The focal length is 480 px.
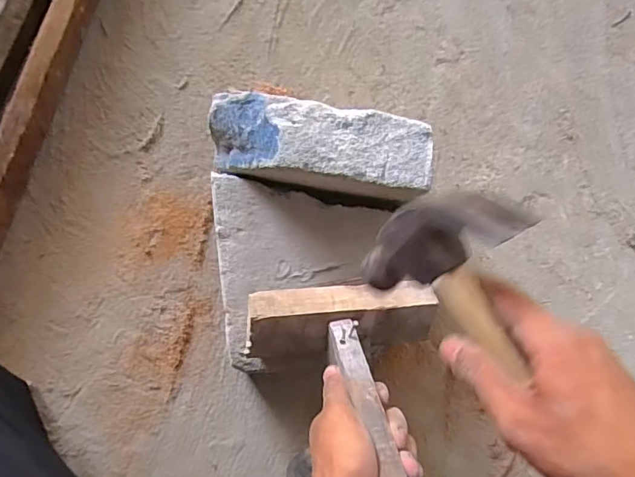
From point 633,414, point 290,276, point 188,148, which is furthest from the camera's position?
point 188,148

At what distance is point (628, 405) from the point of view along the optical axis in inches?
9.00

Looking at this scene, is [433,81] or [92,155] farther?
[433,81]

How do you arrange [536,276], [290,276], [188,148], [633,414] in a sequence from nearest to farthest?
[633,414] < [290,276] < [188,148] < [536,276]

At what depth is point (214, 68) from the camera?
1.681ft

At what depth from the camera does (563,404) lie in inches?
9.10

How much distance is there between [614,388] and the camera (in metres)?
0.234

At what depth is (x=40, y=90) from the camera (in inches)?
17.70

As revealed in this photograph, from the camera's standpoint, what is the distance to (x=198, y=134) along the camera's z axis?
51.0 cm

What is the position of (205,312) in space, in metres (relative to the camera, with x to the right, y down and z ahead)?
(-0.119, 0.078, 0.511)

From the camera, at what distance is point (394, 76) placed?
54.6cm

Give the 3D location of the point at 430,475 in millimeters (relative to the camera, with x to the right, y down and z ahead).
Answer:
(129, 270, 551)

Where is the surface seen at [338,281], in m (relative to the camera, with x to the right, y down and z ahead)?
(0.020, 0.040, 0.456)

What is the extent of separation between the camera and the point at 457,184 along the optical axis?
0.563 metres

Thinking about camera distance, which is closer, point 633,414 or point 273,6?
point 633,414

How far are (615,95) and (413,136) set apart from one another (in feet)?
1.140

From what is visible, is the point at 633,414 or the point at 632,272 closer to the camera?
the point at 633,414

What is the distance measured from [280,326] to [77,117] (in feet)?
0.986

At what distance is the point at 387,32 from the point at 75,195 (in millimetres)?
379

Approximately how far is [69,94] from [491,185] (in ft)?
1.540

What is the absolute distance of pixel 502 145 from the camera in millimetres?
571

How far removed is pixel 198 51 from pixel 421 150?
0.865 feet

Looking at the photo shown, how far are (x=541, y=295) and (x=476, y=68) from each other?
277 mm
